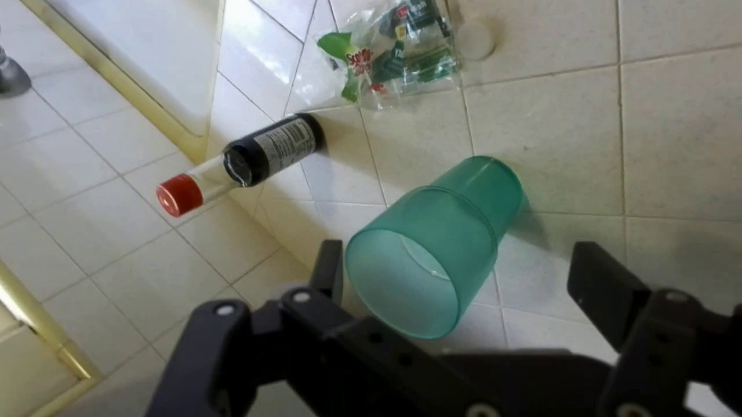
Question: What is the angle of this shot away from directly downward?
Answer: 48°

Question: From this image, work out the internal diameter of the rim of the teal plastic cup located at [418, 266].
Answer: 8 cm

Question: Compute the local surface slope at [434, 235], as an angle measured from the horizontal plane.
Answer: 84°

